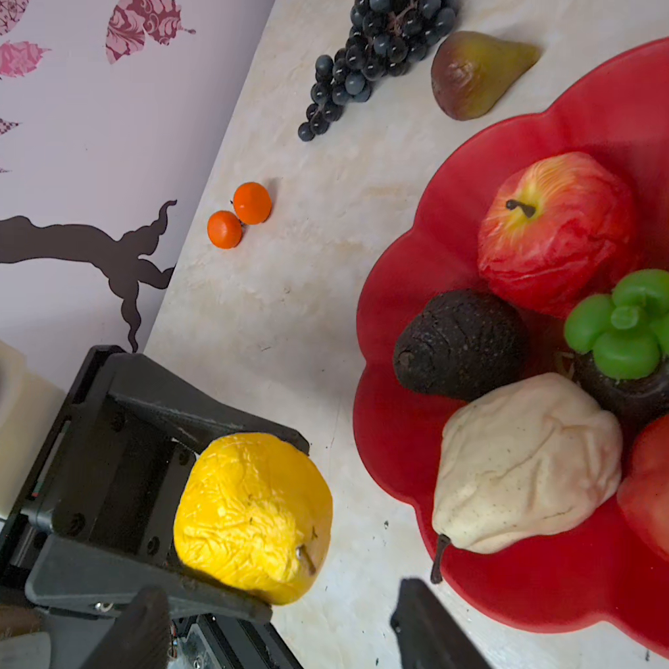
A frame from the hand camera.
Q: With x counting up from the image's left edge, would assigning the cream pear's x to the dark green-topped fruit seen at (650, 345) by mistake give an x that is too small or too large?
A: too small
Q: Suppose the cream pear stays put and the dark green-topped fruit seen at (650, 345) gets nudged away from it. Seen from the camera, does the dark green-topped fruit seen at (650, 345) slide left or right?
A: right
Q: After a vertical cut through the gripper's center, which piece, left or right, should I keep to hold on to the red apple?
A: right
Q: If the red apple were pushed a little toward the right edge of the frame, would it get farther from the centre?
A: yes
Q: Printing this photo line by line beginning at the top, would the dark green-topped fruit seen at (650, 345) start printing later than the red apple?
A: yes
